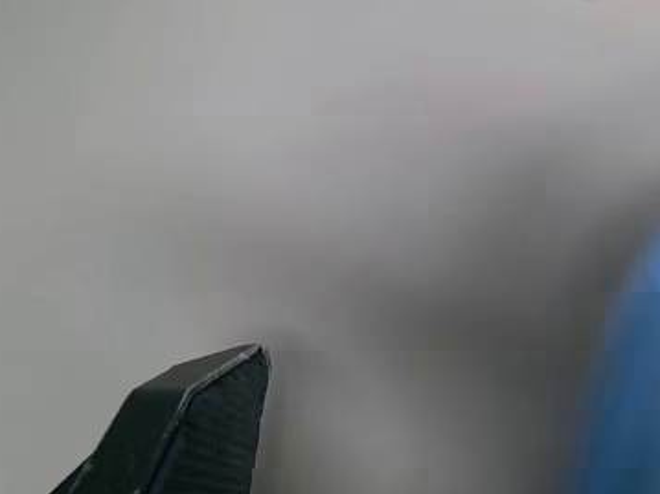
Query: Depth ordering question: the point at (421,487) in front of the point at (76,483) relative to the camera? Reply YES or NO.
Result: NO
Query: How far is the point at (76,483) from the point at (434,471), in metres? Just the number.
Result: 0.058
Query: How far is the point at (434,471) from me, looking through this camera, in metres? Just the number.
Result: 0.108
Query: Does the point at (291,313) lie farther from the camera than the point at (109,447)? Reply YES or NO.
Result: YES
